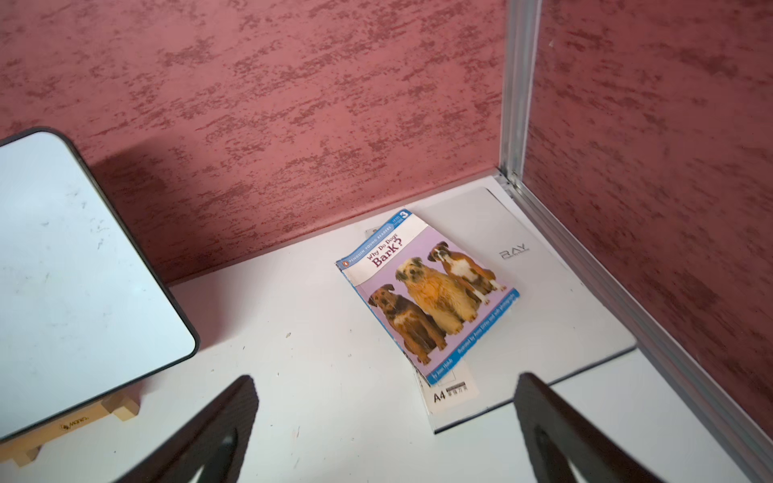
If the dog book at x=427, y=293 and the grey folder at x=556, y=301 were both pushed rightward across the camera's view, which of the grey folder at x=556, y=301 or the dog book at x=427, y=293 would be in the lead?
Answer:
the grey folder
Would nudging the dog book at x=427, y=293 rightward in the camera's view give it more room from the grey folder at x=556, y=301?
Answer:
no
